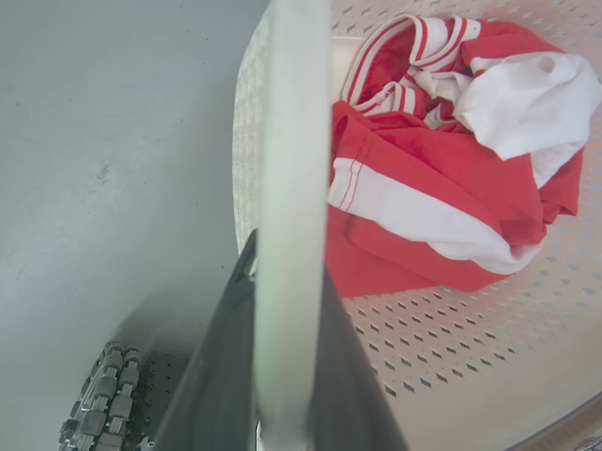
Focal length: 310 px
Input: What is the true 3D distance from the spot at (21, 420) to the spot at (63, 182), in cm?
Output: 35
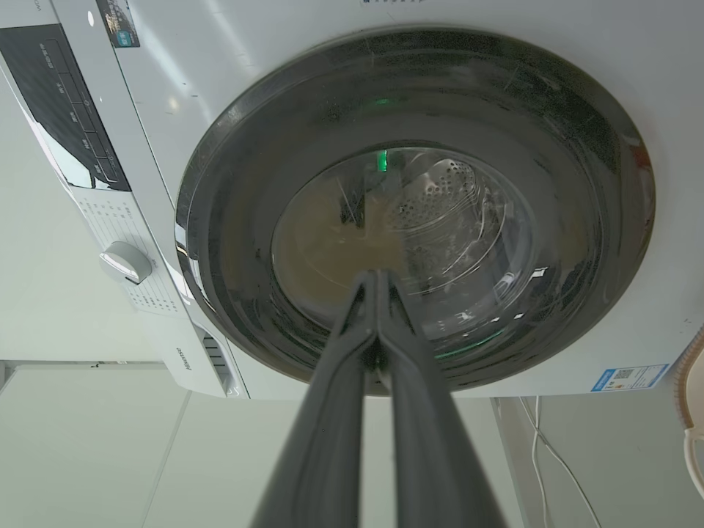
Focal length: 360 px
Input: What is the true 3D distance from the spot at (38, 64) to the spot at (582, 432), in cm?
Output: 120
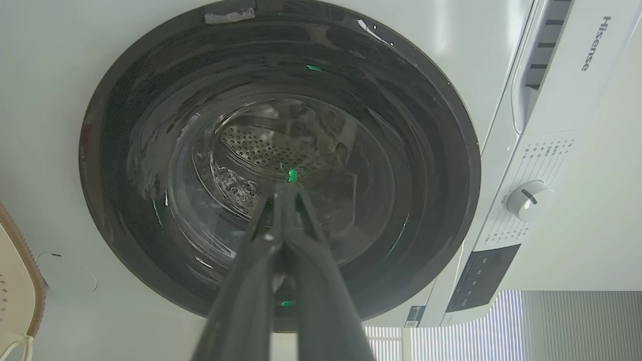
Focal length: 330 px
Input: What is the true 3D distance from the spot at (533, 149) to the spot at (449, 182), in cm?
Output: 14
